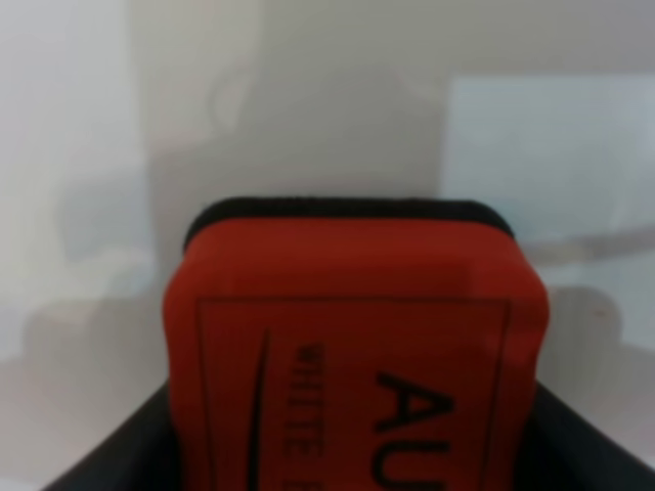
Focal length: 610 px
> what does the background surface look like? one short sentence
It's a blurry, pale surface with grey and white patches.
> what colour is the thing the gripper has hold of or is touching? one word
Red
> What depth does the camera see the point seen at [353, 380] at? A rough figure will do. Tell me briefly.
Around 0.09 metres.
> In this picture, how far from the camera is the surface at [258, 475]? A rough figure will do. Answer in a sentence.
The camera is 0.10 metres from the surface at [258, 475].
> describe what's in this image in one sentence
A close-up of a red item with dark printed lettering, including a large "AU", between dark gripper fingers above a blurry pale patterned surface.
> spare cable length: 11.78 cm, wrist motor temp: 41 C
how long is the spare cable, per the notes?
11.78 cm
